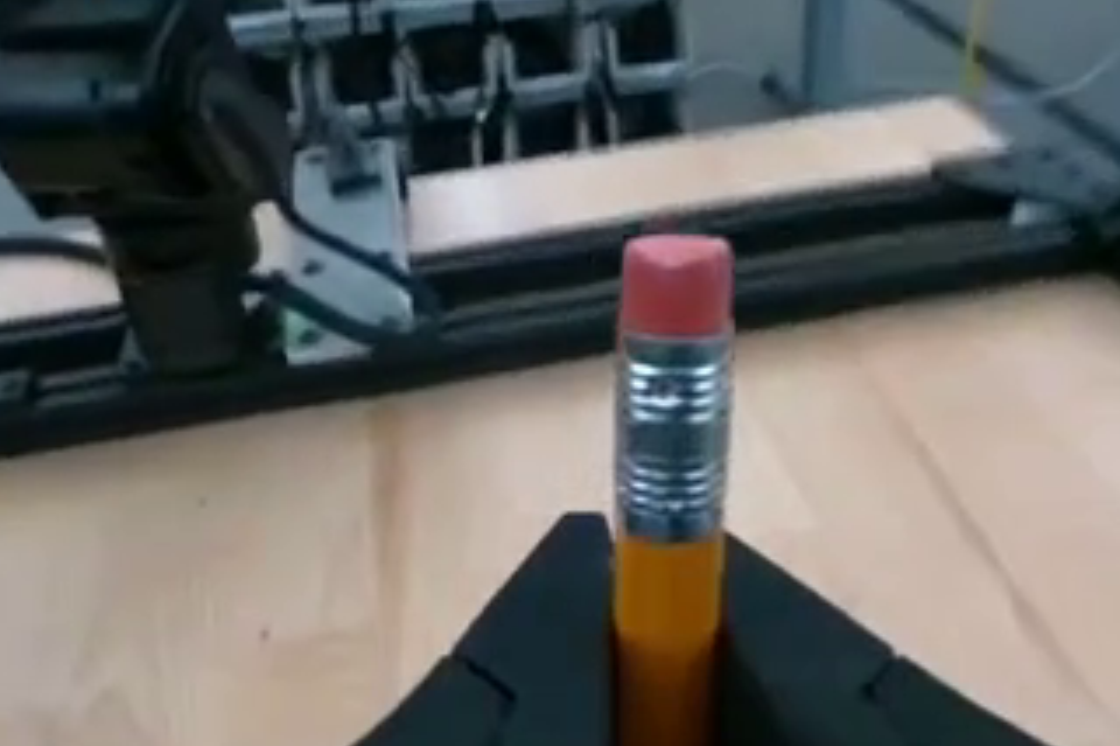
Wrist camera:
(1) Along whichever side is longest, how long is the metal ferrule? Use a full sentence.
Solution: Measured end to end, the metal ferrule is approximately 0.5 in.
